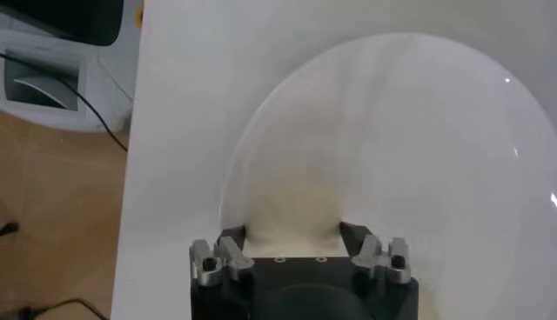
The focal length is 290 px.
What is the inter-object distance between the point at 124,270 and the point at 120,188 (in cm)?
77.7

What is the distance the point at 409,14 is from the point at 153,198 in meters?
0.279

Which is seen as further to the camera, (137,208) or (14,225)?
(14,225)

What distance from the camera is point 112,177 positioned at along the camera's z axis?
915 mm

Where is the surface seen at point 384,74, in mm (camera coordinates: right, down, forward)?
(86, -75, 237)

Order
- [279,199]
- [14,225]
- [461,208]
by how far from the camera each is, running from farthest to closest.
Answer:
1. [14,225]
2. [461,208]
3. [279,199]

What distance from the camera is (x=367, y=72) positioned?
0.234 metres

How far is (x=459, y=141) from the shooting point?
258mm

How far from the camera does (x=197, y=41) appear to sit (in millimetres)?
240

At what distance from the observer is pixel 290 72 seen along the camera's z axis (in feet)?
0.817

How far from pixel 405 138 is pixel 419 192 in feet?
0.169

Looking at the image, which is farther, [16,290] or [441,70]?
[16,290]

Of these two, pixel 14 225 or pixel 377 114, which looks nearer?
pixel 377 114

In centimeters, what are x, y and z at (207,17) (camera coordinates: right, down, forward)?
(-6.2, -12.5, 24.1)

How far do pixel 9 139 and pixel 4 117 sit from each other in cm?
6.8

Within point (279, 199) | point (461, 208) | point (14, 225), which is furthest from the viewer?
point (14, 225)

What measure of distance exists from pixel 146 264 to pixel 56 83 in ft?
2.363

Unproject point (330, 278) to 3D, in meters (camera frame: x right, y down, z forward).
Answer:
(0.026, 0.059, 0.148)

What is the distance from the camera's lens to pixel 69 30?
0.659 m

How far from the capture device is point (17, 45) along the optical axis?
2.284ft

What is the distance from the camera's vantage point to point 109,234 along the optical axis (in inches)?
36.32

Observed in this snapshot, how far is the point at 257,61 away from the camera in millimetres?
246

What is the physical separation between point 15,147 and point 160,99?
0.982 meters
